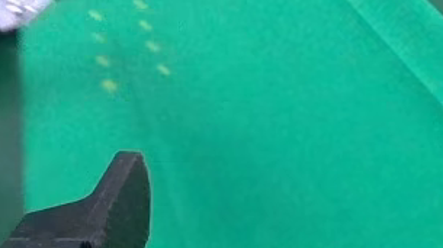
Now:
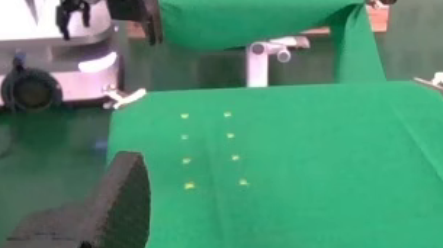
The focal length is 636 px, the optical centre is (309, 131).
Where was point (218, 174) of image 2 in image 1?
[137, 70]
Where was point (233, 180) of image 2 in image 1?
[153, 72]
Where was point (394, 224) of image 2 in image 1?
[325, 80]
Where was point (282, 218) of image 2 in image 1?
[209, 99]
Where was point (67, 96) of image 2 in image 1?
[1, 24]
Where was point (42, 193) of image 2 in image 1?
[1, 128]
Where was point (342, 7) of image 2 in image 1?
out of view
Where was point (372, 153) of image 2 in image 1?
[297, 12]
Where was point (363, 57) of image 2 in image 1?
out of view
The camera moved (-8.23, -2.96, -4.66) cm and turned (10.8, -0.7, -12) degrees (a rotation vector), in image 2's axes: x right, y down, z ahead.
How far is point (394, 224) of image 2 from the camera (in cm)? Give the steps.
Same point in image 1: (325, 80)
Lens distortion: small
Corrected for the turn = (325, 80) rotated by (-10.8, 0.7, 12) degrees = (331, 205)
Parallax in x = 331 − 394 = -63 px
Pixels from centre = 331 − 309 = 22 px
Depth = (focal length × move right − pixels from centre × move ahead) / parallax = (636 × (-8.23) − 22 × (-4.66)) / (-63) = (-5234.28 − (-102.52)) / (-63) = -5131.76 / (-63) = 81.5 cm
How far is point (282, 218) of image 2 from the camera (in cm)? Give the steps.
Same point in image 1: (209, 99)
Lens distortion: small
Corrected for the turn = (209, 99) rotated by (-10.8, 0.7, 12) degrees = (213, 199)
Parallax in x = 213 − 282 = -69 px
Pixels from centre = 213 − 309 = -96 px
Depth = (focal length × move right − pixels from centre × move ahead) / parallax = (636 × (-8.23) − (-96) × (-4.66)) / (-69) = (-5234.28 − 447.36) / (-69) = -5681.64 / (-69) = 82.3 cm
